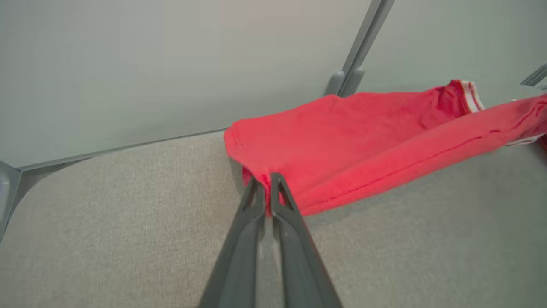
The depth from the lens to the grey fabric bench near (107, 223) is 0.179 m.
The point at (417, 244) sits 0.195 m from the camera.
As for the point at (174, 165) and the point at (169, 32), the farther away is the point at (169, 32).
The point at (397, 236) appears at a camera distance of 0.196 m.
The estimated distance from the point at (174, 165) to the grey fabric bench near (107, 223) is 0.075 m.
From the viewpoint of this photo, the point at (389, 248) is 0.190 m away.
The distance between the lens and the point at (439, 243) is 0.199 m.
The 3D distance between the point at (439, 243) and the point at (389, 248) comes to 0.057 m.
